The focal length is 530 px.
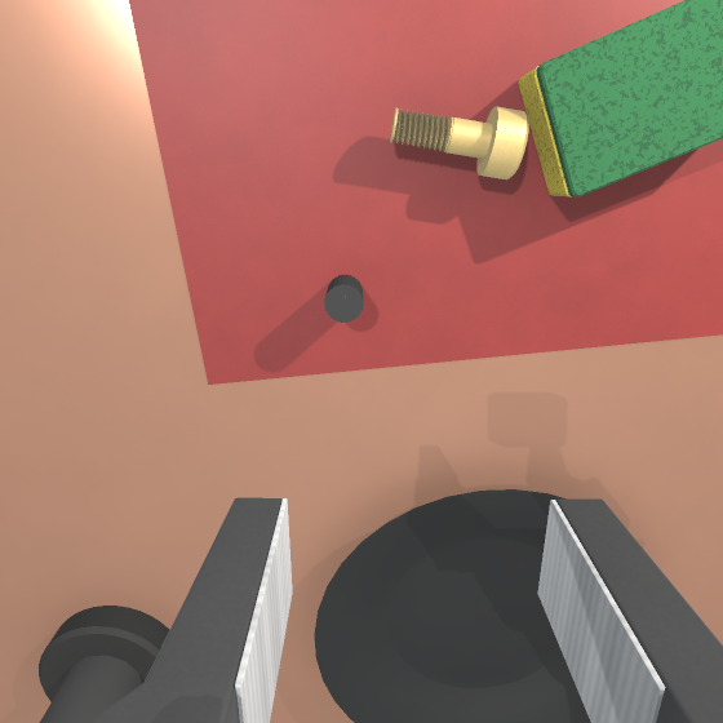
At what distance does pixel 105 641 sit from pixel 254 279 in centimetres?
25.2

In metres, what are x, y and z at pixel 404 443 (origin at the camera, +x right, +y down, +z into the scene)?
(0.026, 0.049, 0.317)

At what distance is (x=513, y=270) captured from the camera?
28.3cm

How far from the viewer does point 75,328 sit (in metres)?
0.29

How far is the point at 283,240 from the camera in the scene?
0.910ft

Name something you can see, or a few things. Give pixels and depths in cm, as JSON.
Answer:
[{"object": "cap", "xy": [344, 298], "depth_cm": 25.7}, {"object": "bolt", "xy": [469, 137], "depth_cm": 24.1}, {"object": "plate", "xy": [447, 619], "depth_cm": 35.4}, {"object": "sponge", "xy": [629, 98], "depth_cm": 22.7}]

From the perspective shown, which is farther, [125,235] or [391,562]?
[391,562]

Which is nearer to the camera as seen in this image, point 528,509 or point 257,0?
point 257,0

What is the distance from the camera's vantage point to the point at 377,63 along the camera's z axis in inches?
9.90

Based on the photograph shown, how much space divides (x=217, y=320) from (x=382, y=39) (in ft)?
0.54

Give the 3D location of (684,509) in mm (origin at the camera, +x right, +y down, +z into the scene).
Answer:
(204, 93, 333)

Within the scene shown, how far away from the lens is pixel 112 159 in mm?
264

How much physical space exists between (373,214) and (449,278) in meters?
0.05

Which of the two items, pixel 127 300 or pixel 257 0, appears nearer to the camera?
pixel 257 0

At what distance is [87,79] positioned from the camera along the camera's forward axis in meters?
0.25

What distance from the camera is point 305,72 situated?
252mm

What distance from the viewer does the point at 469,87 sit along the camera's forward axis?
25.5 cm
